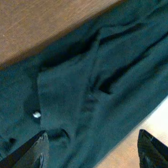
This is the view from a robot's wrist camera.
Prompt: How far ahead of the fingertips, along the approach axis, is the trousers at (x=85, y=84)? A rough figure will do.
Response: 5 in.

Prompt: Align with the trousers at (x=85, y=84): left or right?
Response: Left.

